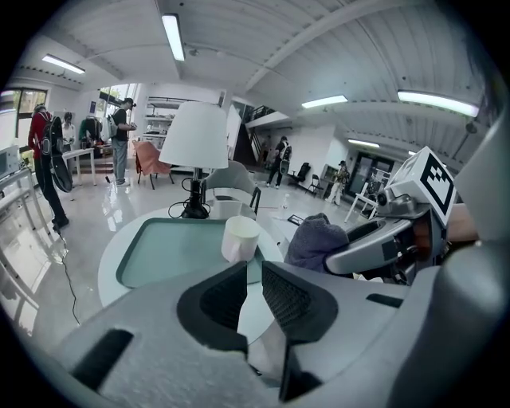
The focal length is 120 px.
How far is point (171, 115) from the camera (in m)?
2.265
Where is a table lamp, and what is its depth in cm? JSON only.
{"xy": [195, 140], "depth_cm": 25.7}
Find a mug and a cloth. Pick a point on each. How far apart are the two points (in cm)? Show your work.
Mug: pixel (241, 233), depth ≈ 24.5 cm
Cloth: pixel (317, 238), depth ≈ 11.2 cm
Difference across the image ≈ 9.4 cm
Depth difference = 24.5 − 11.2 = 13.3 cm
Distance = √(difference across the image² + depth difference²) = √(9.4² + 13.3²) = 16.3 cm
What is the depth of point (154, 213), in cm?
34.5
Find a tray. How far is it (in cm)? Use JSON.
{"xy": [167, 249], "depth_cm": 25.3}
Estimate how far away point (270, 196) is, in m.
3.089
